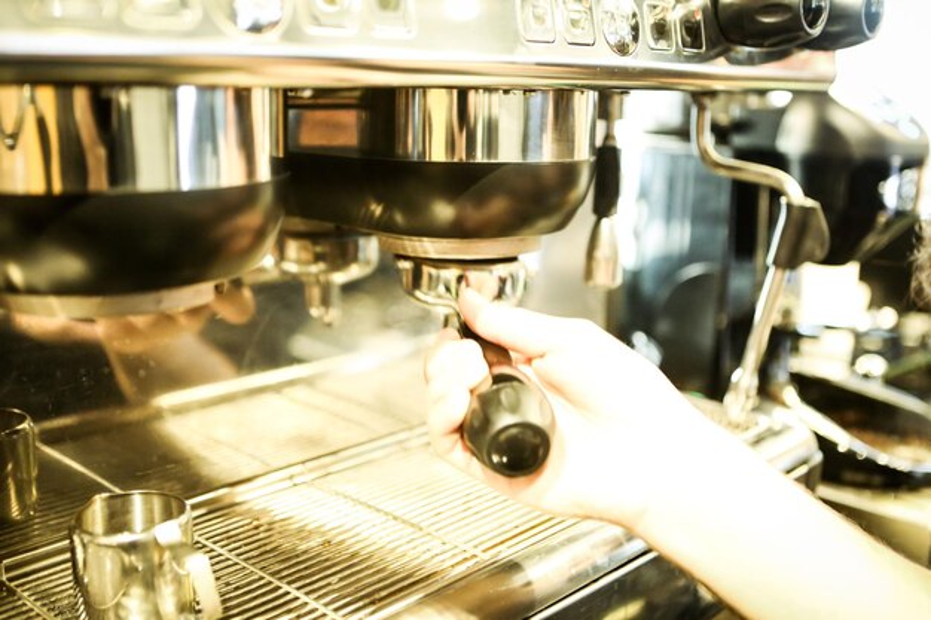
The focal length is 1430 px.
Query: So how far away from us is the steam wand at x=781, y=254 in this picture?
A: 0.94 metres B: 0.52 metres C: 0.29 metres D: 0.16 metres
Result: A
